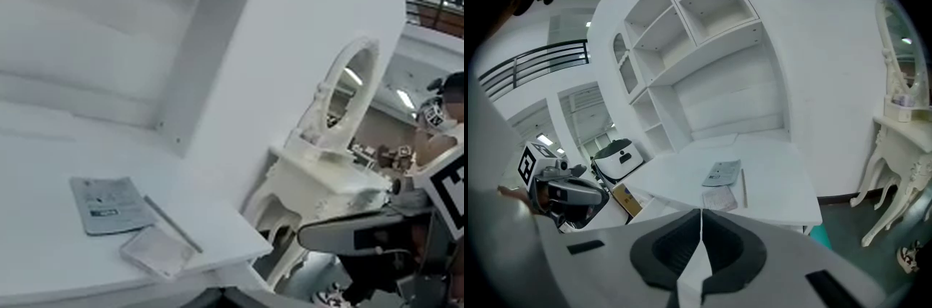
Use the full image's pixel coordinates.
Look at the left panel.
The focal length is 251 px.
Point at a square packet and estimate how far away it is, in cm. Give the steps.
Location: (156, 252)
Edges: (133, 237), (182, 267)
Size in pixels = √((182 - 133)² + (267 - 237)²) = 57 px
True size ≈ 8.0 cm
Distance from the camera = focal length × true size / size in pixels = 251 × 8.0 / 57 = 35.2 cm
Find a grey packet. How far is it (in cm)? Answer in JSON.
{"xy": [109, 204], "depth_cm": 39.4}
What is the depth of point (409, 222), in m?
0.192
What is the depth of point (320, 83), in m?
1.337
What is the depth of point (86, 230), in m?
0.324
